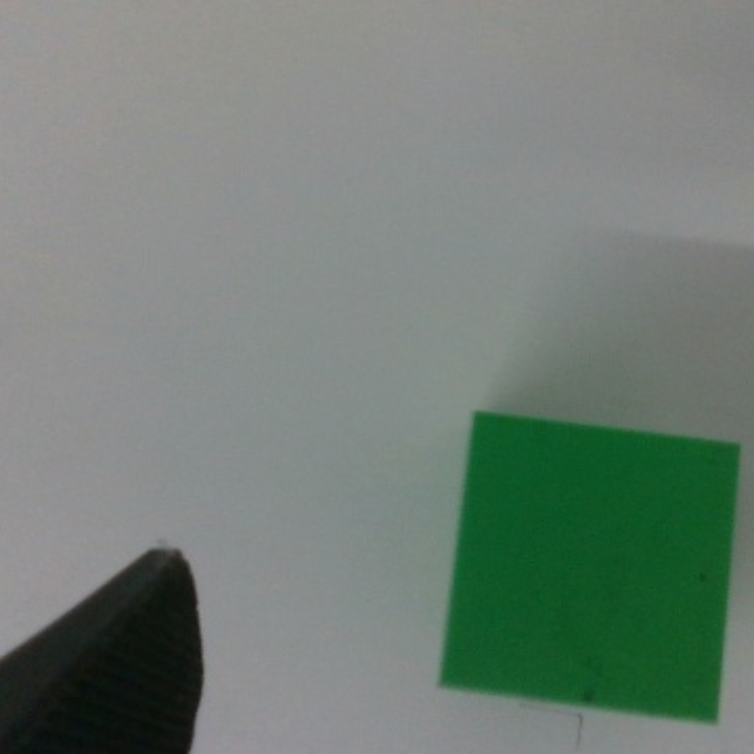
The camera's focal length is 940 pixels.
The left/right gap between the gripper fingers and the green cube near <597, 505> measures 2.5 centimetres right.
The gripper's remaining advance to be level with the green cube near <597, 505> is 5.8 centimetres.
